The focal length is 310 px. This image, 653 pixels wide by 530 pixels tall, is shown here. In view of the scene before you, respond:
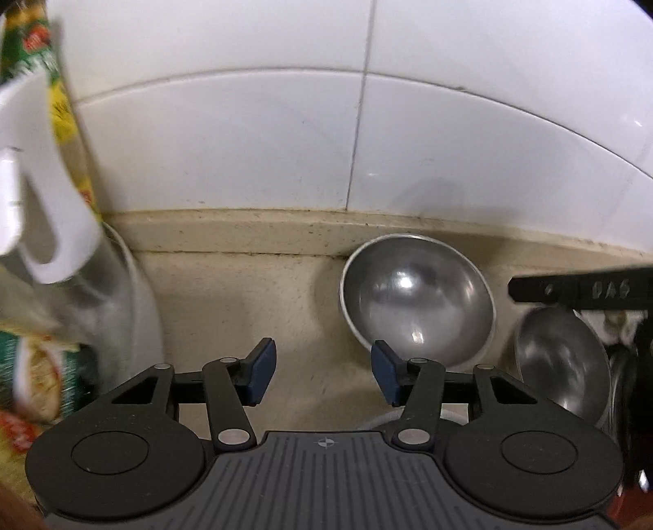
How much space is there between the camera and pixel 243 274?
267mm

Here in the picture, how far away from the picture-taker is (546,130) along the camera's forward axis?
0.185 meters

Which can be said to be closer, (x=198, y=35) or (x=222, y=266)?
(x=198, y=35)

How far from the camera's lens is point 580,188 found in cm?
22.5

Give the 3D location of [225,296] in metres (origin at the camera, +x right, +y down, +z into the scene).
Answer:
(-0.085, 0.016, 0.252)

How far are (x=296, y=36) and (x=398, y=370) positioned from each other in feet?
0.639

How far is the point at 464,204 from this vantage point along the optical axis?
25.6 cm

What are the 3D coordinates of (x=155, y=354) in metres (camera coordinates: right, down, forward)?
(-0.119, 0.054, 0.185)

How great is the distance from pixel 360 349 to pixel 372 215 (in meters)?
0.117

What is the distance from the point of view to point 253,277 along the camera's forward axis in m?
0.267

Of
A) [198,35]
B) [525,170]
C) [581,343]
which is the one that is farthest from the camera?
[525,170]

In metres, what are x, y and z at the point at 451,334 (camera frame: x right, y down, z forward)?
(0.095, 0.044, 0.215)

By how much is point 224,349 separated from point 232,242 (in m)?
0.100

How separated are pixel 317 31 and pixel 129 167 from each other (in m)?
0.189

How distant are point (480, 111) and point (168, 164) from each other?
251 millimetres

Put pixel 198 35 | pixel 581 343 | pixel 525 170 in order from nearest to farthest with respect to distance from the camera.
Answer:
pixel 198 35 → pixel 581 343 → pixel 525 170

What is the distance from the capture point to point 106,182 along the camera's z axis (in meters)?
0.222

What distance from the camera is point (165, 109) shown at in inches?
7.05

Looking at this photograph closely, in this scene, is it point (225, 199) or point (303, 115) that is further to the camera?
point (225, 199)

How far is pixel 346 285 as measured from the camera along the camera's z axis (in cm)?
20.6

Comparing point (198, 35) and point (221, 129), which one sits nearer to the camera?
point (198, 35)

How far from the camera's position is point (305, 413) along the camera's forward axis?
198mm

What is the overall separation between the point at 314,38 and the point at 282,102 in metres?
0.052
